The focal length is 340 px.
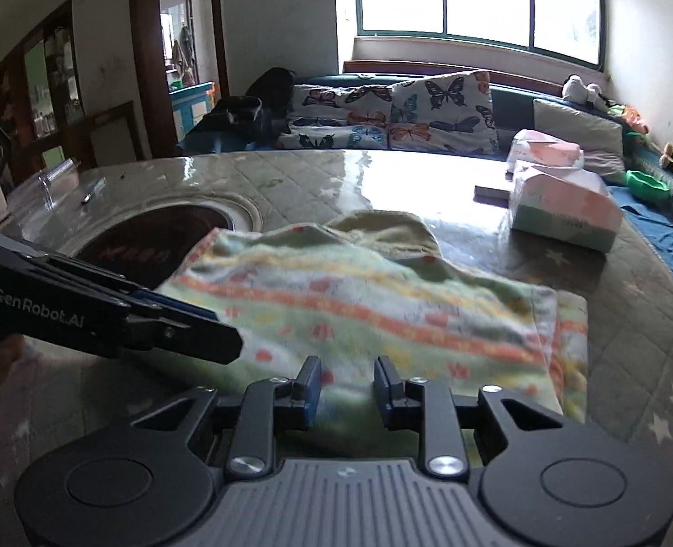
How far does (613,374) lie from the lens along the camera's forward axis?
0.165 m

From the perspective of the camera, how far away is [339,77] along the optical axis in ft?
5.778

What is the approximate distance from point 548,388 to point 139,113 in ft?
9.864

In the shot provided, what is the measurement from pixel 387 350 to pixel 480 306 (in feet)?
0.246

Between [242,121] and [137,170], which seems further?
[242,121]

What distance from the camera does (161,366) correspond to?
185 millimetres

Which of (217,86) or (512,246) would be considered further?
(217,86)

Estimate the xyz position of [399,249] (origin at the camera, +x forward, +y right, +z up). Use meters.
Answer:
(0.264, 0.050, 0.019)

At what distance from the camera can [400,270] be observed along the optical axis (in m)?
0.241

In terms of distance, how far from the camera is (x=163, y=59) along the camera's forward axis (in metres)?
2.084

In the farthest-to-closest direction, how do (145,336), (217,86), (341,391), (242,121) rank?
(217,86), (242,121), (341,391), (145,336)

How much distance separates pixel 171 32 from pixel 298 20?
2.336 metres

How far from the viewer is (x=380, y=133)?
65.32 inches

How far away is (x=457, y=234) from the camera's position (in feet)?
1.028

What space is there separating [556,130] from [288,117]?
59.50 inches

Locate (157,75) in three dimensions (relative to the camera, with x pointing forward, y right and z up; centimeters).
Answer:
(210.5, -144.0, 159.5)

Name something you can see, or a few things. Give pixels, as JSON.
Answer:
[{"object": "bright window", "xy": [478, 3]}]

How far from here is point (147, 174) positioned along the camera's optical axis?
56.3 centimetres
